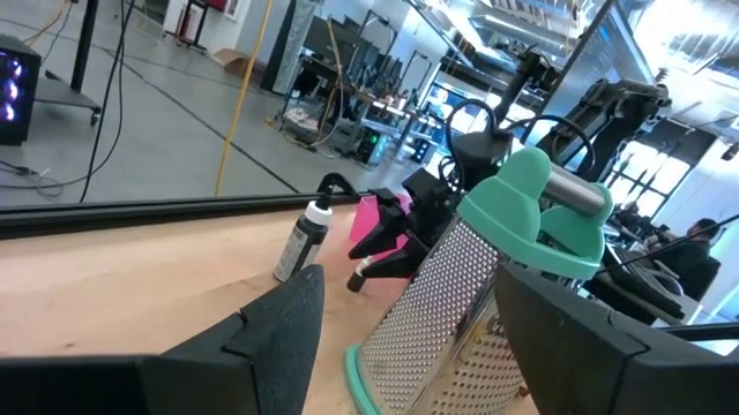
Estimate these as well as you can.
Operator: Which side of the gripper jaws is the grater on in the image, right or left? Format: JSON
Robot: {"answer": "right"}
Operator: is the small dark bottle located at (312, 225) within 16 cm of the gripper fingertips, measured straight-line? Format: JSON
Robot: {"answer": false}
Operator: If someone slid the grater over to the small dark bottle, would it travel up or down in the frame? Format: JSON
Robot: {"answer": "up"}
